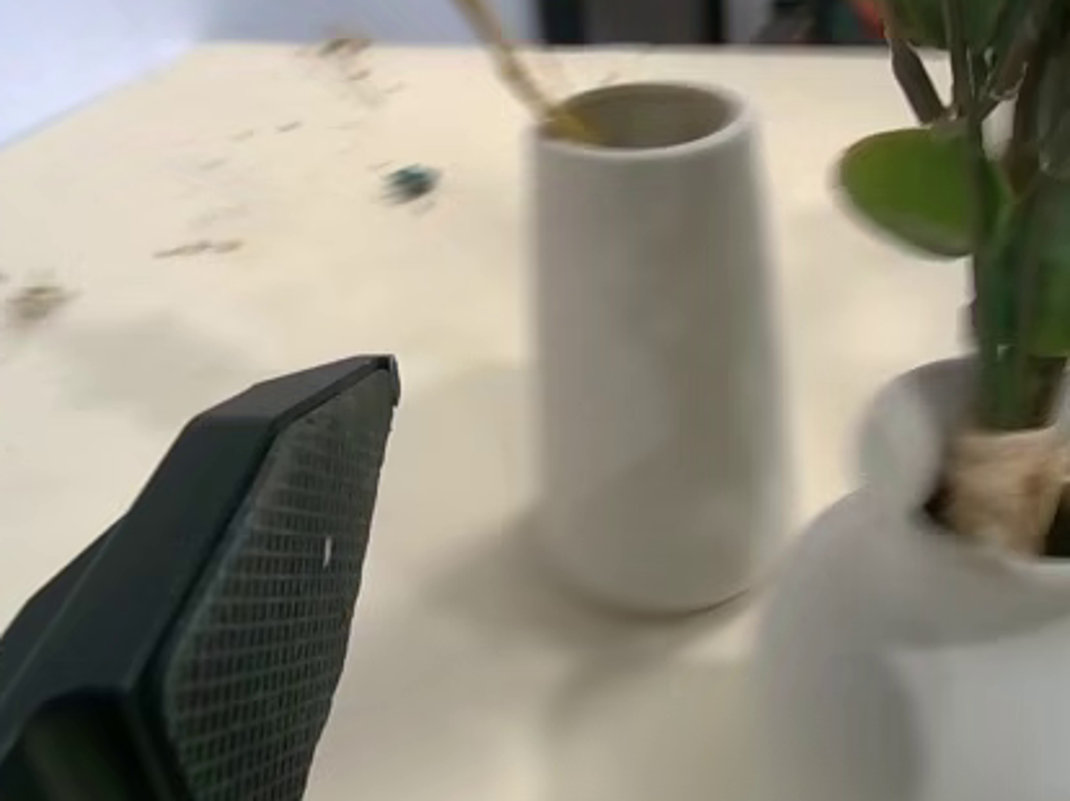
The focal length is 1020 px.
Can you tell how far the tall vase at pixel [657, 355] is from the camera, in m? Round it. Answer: The camera is 0.27 meters from the tall vase at pixel [657, 355].
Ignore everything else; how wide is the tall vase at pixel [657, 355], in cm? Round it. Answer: Best guess: 7 centimeters.
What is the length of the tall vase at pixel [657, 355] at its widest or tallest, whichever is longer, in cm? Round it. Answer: Approximately 15 centimeters.
